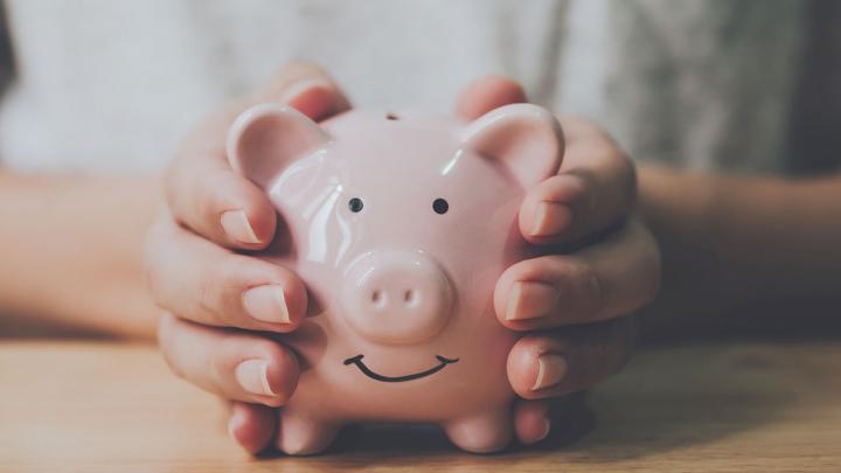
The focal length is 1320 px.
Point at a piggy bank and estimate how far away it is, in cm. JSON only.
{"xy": [396, 262], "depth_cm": 32.9}
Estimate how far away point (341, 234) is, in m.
0.33
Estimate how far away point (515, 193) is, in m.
0.34
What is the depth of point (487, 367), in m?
0.34
